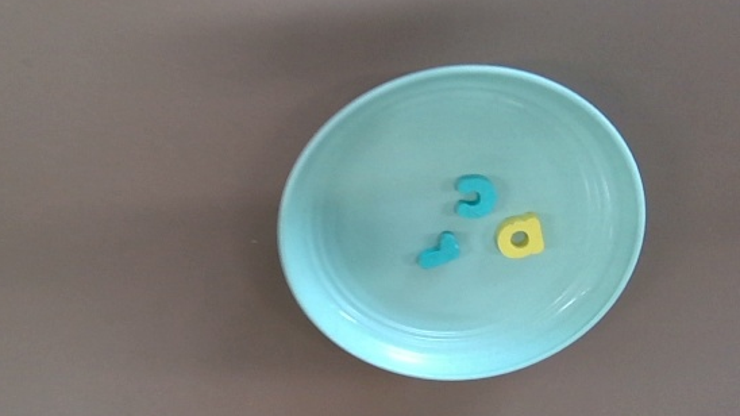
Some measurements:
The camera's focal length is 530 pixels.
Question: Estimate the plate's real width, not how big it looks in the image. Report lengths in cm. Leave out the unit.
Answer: 19

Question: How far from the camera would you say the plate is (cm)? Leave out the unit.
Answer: 31

